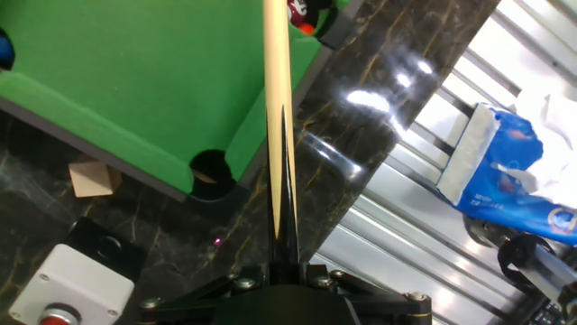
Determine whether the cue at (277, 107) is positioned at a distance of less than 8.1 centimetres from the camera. No.
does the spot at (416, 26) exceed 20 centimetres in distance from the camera Yes.
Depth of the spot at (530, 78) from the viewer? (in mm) 382 millimetres.
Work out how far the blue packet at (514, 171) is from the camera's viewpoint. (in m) 0.341 metres.
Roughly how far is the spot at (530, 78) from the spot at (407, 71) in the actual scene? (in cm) 12.1 centimetres.
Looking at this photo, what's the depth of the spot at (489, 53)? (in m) 0.370 metres.
